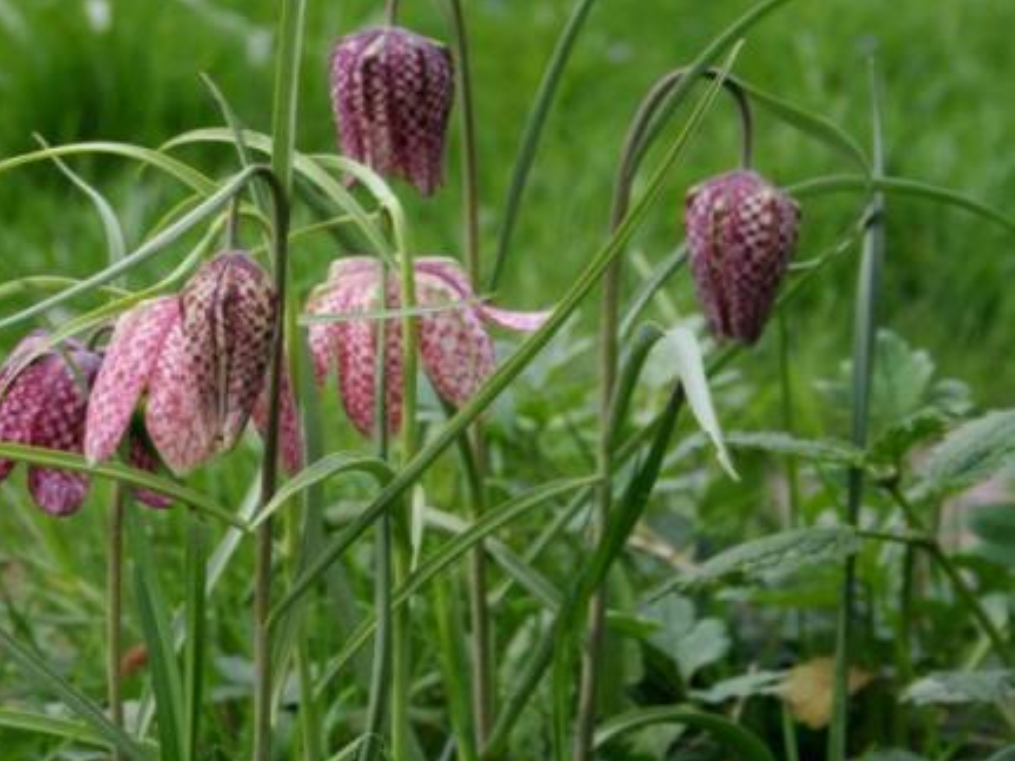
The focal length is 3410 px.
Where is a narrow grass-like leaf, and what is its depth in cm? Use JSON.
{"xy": [31, 156], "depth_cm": 72.1}
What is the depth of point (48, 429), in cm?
75.8
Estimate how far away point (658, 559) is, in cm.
99.0
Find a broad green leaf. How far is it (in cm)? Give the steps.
Position in the image: (766, 559)
Edge pixels: (646, 597), (856, 535)
Span in pixels = √((856 − 646)² + (597 − 535)²) = 219 px
Actual span ≈ 5.2 cm
Depth = focal length × actual span / span in pixels = 3410 × 5.2 / 219 = 81.0 cm
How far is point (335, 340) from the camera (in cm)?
80.2
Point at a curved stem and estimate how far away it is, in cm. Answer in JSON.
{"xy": [469, 262], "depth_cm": 82.9}
